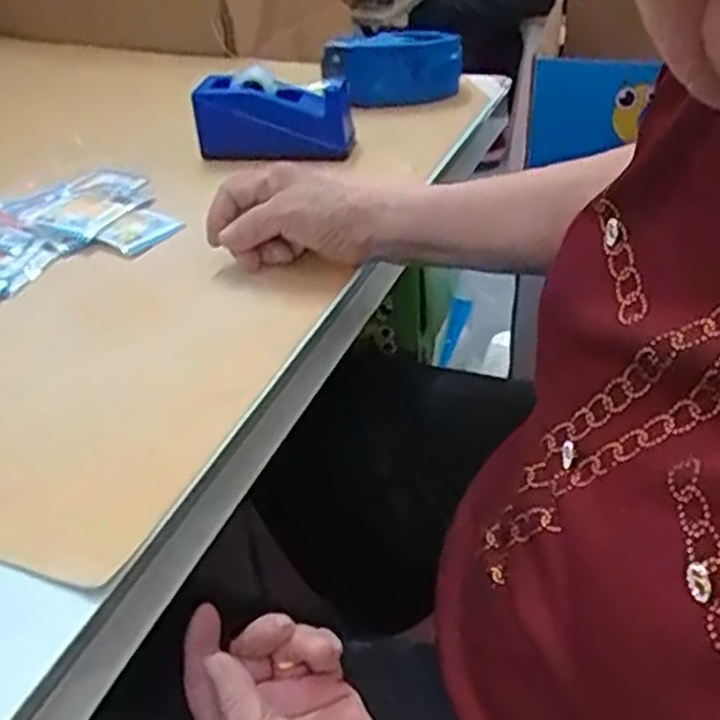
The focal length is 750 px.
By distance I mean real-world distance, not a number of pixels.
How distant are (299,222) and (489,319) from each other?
23.20 inches

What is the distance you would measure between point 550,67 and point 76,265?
0.420 m

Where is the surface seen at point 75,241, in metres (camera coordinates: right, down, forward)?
(-0.231, -0.096, 0.611)

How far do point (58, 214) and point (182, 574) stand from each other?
14.58 inches

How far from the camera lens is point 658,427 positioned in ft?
0.927

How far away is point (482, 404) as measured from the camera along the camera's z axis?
682 millimetres

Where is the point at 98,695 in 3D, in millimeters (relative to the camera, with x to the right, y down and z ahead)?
(-125, 161, 361)

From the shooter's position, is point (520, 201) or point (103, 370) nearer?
point (520, 201)

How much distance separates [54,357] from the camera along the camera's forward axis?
0.609 m

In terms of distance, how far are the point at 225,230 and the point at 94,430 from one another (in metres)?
0.205

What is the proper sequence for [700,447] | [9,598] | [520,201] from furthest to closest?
[520,201], [9,598], [700,447]

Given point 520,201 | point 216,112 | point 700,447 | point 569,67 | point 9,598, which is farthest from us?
point 216,112

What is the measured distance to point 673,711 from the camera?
0.784ft

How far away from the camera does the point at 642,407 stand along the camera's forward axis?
0.292m

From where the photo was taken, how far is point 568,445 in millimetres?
316

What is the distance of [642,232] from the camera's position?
0.303 m

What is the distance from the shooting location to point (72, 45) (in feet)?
3.818

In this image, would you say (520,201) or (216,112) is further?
(216,112)

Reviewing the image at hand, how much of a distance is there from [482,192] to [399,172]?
20.1cm

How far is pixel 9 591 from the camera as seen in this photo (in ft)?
1.159

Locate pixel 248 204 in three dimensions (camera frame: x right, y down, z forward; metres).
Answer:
(-0.083, -0.115, 0.558)

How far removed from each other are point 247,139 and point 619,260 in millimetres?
480
